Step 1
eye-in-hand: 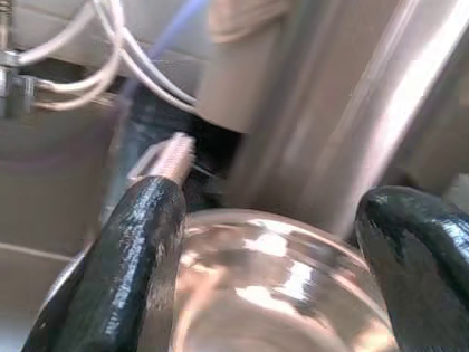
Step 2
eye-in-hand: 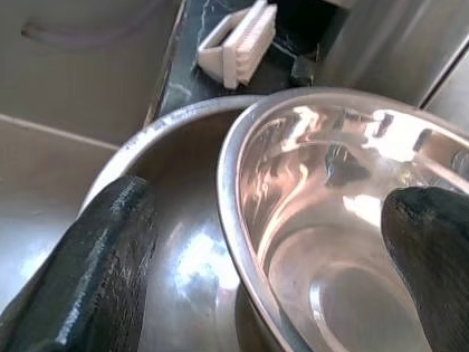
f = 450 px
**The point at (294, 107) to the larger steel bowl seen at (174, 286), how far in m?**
about 0.075 meters

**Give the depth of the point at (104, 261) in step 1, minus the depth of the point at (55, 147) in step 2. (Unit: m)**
-0.440 meters

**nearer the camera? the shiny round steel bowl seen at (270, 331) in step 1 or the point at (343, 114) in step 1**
the shiny round steel bowl seen at (270, 331) in step 1

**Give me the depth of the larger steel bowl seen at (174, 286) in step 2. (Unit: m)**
about 0.153 meters

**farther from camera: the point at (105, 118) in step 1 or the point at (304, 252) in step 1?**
the point at (105, 118) in step 1

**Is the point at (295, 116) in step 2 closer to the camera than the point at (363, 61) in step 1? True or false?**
true

